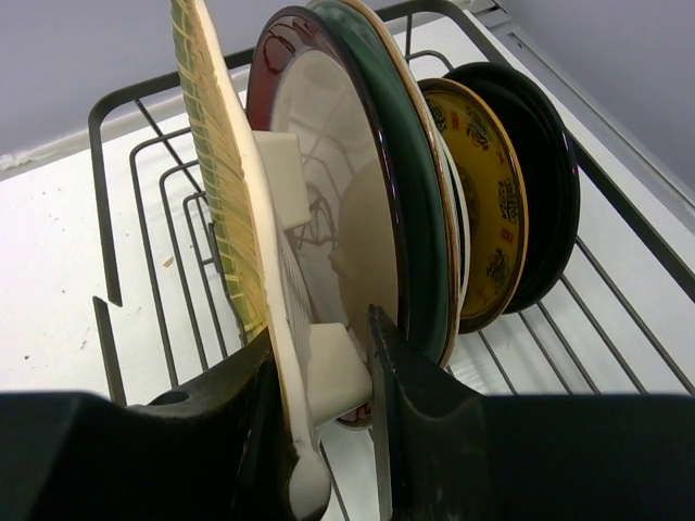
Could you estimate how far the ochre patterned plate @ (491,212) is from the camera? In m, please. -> 0.223
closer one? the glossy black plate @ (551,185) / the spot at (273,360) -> spot at (273,360)
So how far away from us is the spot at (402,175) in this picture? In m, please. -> 0.146
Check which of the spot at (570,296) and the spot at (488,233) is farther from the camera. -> spot at (570,296)
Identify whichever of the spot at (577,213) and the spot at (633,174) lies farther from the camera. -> spot at (633,174)
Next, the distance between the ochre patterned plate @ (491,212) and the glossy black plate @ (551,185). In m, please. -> 0.031
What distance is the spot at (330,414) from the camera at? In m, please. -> 0.120
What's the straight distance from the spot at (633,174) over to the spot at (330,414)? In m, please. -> 0.373
